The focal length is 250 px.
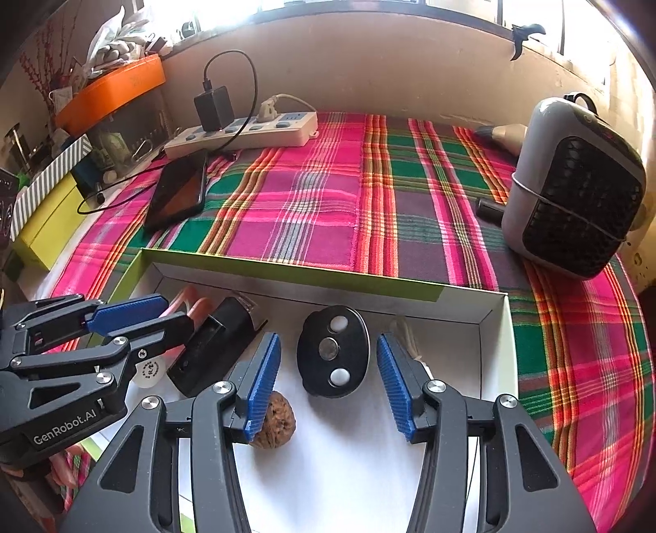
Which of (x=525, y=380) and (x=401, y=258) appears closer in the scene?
(x=525, y=380)

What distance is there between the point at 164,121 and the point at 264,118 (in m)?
0.304

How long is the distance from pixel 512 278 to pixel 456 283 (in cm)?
5.1

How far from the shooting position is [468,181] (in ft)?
0.728

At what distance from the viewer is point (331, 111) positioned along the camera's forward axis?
0.370 m

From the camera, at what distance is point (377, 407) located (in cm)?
11.0

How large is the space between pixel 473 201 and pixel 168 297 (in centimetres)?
27.2

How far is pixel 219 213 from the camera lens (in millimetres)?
211

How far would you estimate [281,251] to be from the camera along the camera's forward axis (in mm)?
177

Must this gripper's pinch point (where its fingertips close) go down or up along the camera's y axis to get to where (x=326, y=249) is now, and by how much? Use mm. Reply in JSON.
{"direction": "up", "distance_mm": 54}

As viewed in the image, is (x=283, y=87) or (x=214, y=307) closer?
(x=214, y=307)

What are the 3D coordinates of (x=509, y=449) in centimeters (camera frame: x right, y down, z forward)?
(5.0, 4.8, 4.2)

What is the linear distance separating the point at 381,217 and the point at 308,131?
182 millimetres

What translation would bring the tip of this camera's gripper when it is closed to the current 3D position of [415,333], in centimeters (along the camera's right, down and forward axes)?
(4.8, -0.4, 0.2)

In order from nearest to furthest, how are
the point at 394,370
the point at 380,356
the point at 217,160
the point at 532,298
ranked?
the point at 394,370 < the point at 380,356 < the point at 532,298 < the point at 217,160

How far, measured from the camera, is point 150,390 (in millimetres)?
118

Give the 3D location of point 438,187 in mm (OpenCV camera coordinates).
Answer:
(107, -84, 215)

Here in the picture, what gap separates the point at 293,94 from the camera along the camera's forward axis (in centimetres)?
35.6

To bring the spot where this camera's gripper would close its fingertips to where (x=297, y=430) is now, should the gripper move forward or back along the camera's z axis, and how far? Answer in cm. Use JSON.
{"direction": "back", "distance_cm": 2.3}

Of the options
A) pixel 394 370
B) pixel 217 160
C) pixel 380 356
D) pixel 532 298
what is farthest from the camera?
pixel 217 160

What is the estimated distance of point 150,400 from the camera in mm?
62

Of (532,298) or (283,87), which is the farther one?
(283,87)

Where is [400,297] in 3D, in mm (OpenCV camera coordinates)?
(38, 11, 124)

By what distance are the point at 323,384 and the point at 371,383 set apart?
0.088 feet

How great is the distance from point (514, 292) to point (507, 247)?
4.5cm

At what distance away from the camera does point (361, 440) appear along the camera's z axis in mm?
101

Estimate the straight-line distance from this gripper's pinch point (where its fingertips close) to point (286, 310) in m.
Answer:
0.033
